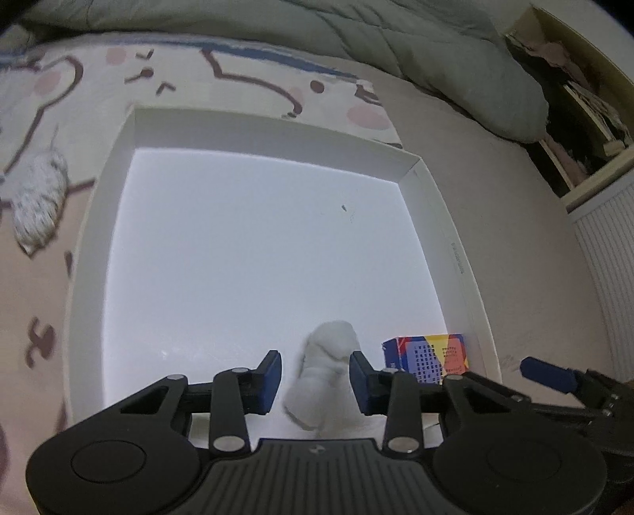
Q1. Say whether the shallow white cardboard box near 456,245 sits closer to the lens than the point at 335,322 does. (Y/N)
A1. N

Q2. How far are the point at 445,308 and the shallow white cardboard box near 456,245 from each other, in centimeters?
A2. About 6.7 centimetres apart.

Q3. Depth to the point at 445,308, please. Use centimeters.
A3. The camera is 29.2 centimetres from the point at 445,308.

